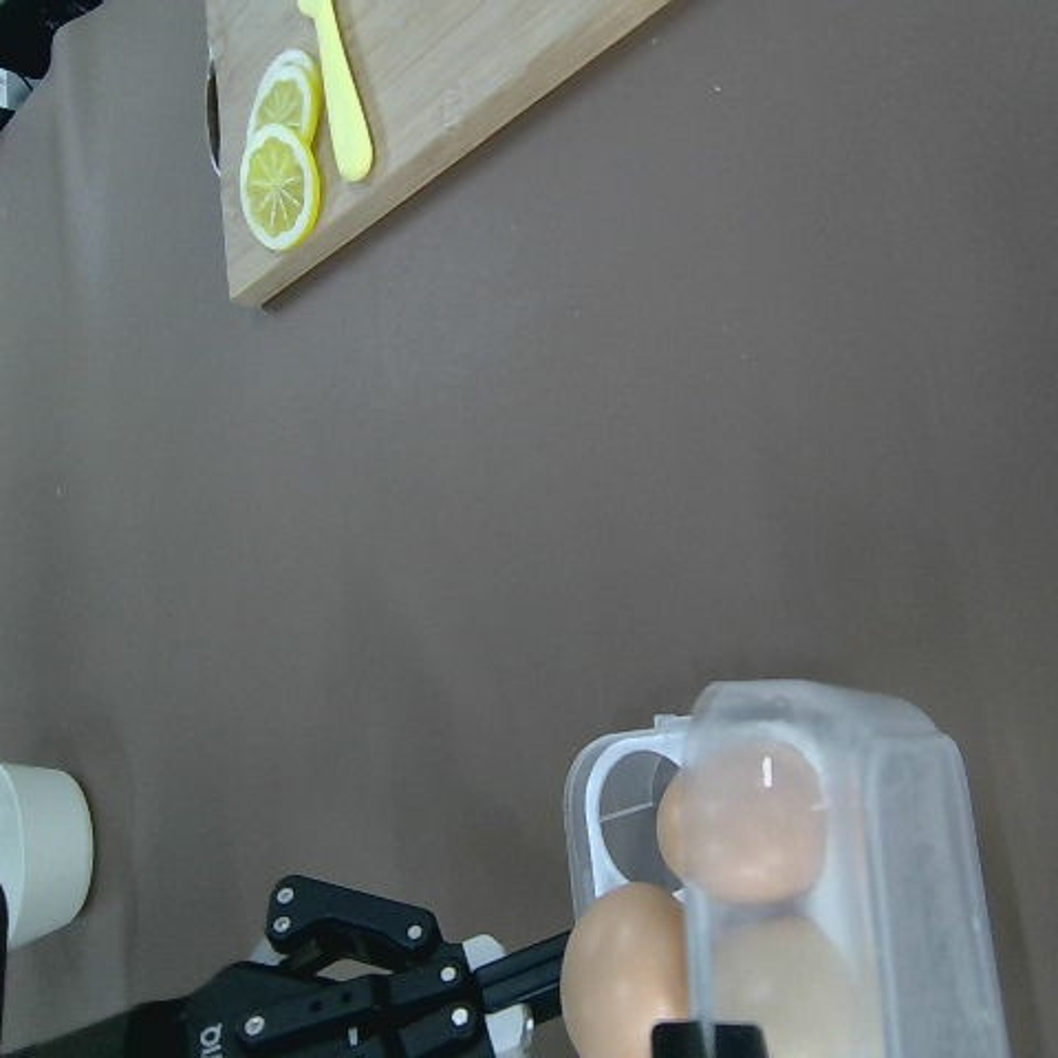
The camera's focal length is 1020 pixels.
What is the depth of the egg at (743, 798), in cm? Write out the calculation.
Real size: about 3.8 cm
Endpoints: (743, 743), (743, 902)
Size in pixels = 902 - 743 = 159 px
Distance = focal length * real size / size in pixels = 1020 * 3.8 / 159 = 24.4 cm
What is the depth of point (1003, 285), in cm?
27.9
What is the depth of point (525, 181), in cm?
41.1
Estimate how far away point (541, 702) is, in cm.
38.8
